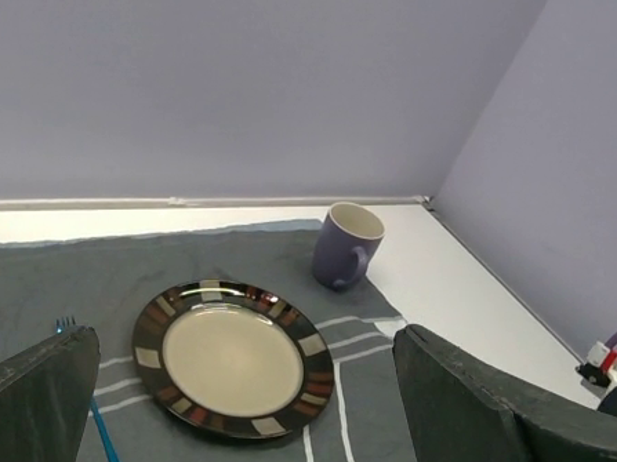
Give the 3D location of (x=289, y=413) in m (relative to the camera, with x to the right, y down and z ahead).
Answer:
(-0.020, 0.187, 0.541)

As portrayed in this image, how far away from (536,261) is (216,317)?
593mm

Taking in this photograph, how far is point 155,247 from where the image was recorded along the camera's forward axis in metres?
0.69

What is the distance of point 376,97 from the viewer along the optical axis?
34.97 inches

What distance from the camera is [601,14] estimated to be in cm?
85.6

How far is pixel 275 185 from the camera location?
90.6cm

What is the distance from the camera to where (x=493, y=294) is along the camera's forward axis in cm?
89.8

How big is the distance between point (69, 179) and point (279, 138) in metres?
0.32

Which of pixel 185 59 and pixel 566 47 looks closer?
pixel 185 59

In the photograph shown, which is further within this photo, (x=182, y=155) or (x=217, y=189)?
(x=217, y=189)

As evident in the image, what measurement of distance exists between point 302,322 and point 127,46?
394 mm

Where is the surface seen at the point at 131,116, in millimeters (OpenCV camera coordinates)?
(-233, -151, 708)

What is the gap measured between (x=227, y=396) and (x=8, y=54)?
1.467ft

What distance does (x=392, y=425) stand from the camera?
1.930 ft

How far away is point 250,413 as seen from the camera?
0.53 m

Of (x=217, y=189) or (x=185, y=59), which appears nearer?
(x=185, y=59)

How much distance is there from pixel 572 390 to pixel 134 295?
604 mm

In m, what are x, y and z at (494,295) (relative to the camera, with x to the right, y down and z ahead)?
(0.302, 0.106, 0.894)

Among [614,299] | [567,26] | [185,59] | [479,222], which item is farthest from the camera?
[479,222]

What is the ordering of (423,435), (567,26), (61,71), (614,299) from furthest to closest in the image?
1. (567,26)
2. (614,299)
3. (61,71)
4. (423,435)

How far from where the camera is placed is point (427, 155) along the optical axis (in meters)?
1.04

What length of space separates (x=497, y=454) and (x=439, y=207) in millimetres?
1065

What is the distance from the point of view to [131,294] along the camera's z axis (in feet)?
2.00
